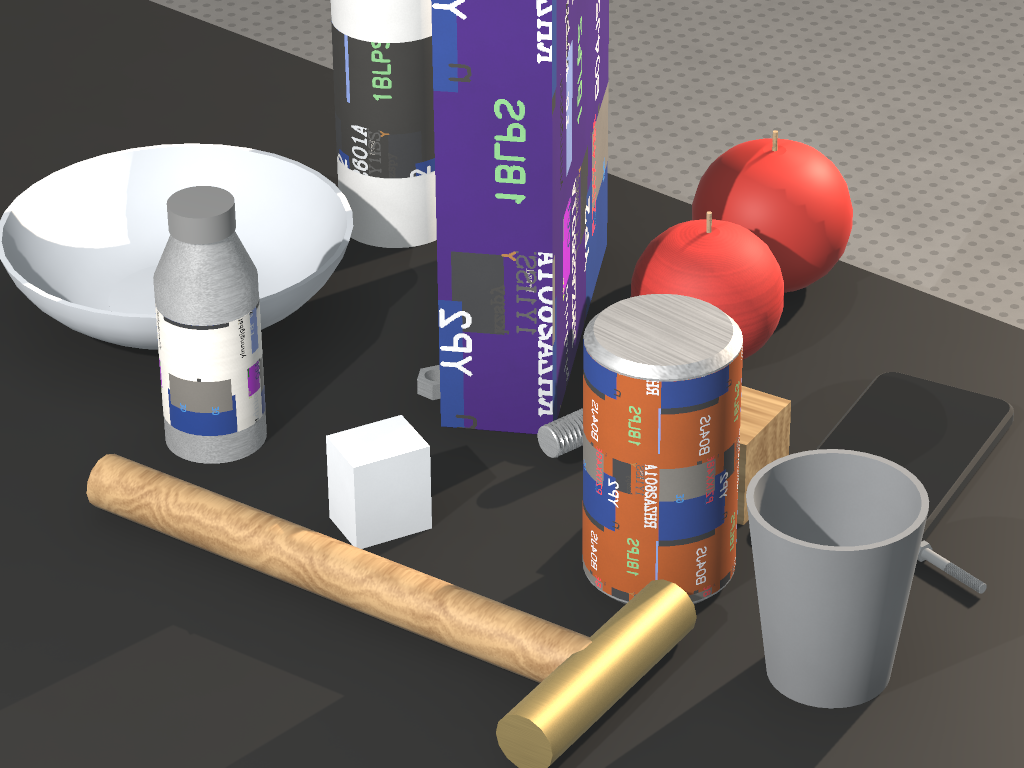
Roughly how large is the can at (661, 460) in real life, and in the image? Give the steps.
True size ~ 12.0 cm
Edge pixels: (661, 579), (663, 294)
Apparent size = sqrt((663 - 661)**2 + (579 - 294)**2) = 285 px
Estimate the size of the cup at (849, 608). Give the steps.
True size ~ 10.4 cm
Edge pixels: (831, 449), (861, 703)
Apparent size = sqrt((861 - 831)**2 + (703 - 449)**2) = 256 px
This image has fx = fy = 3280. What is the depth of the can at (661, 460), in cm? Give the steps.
Depth = focal length * true size / apparent size = 3280 * 12.0 / 285 = 138.1 cm
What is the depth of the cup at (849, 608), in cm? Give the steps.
Depth = focal length * true size / apparent size = 3280 * 10.4 / 256 = 133.2 cm
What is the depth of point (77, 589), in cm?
141.6
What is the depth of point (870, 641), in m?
1.321
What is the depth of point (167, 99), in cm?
180.9
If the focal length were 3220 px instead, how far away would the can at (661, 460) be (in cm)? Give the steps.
Depth = focal length * true size / apparent size = 3220 * 12.0 / 285 = 135.6 cm
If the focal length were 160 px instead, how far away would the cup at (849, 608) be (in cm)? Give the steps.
Depth = focal length * true size / apparent size = 160 * 10.4 / 256 = 6.5 cm
